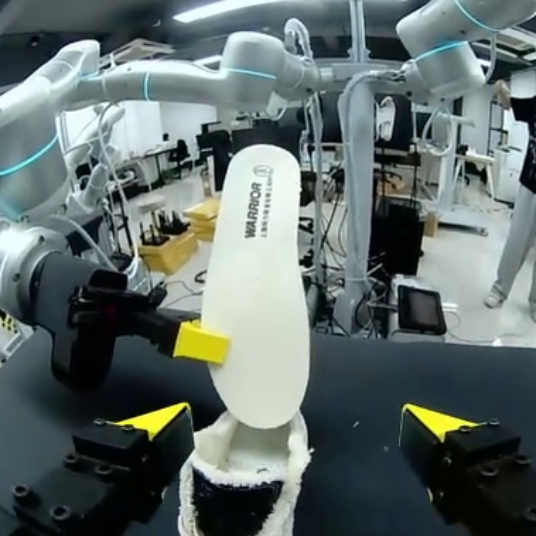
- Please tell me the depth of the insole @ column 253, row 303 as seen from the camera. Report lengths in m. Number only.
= 0.229
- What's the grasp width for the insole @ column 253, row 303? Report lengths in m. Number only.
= 0.079
